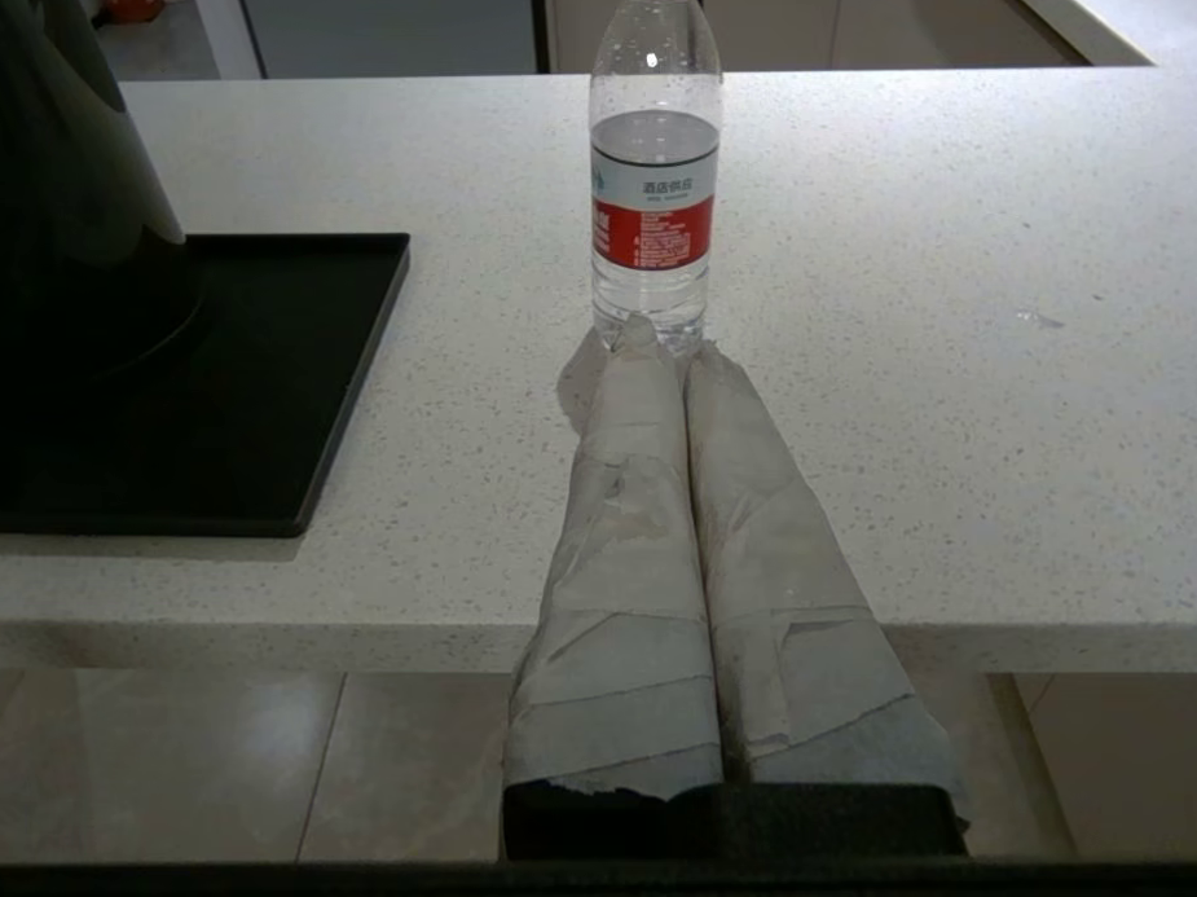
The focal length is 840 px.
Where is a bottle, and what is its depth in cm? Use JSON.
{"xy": [652, 105], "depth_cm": 37.8}
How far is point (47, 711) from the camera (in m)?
1.193
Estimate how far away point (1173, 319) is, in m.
0.490
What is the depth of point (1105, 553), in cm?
37.2
